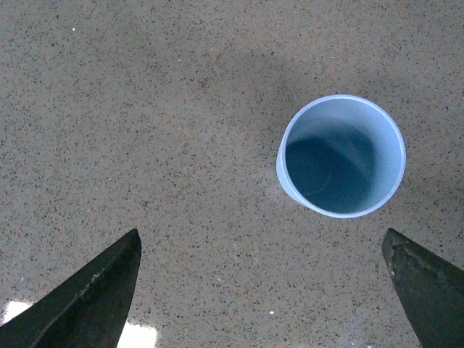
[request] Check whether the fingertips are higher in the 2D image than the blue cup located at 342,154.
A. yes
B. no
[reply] B.
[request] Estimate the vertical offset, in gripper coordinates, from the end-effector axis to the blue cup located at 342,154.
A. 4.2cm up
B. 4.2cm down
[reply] B.
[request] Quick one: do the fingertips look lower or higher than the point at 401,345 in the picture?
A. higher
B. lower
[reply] A.
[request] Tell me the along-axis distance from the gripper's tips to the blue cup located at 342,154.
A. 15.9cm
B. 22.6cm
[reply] A.
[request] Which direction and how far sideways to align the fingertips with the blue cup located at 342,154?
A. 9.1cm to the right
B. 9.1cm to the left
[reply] A.
